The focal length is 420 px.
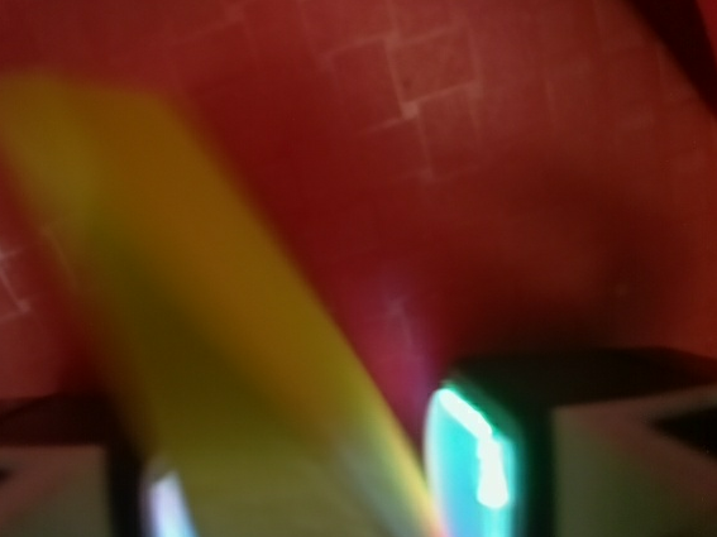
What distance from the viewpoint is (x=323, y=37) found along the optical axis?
0.156 ft

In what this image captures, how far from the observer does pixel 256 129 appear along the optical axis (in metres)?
0.050

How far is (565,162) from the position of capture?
0.055 meters

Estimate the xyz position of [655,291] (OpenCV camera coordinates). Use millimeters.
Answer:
(44, 3, 62)

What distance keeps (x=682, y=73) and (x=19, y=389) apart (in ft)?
0.339

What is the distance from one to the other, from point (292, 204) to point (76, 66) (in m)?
0.031

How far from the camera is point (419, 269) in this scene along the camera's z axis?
5.7 cm

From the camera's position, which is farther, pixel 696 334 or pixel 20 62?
pixel 696 334

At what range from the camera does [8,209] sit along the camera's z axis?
0.049m

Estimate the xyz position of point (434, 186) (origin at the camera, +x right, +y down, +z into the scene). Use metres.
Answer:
(0.010, -0.010, 0.054)

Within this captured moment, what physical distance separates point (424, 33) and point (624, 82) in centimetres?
2.7

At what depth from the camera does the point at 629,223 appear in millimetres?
58

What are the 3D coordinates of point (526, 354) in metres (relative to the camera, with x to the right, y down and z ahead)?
(0.025, 0.013, 0.062)

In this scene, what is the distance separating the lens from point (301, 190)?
52 mm

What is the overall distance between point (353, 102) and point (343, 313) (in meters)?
0.027

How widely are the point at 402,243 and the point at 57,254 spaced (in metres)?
0.046

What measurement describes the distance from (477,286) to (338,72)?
1.31 inches

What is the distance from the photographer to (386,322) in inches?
2.31

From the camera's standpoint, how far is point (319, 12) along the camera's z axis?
47mm
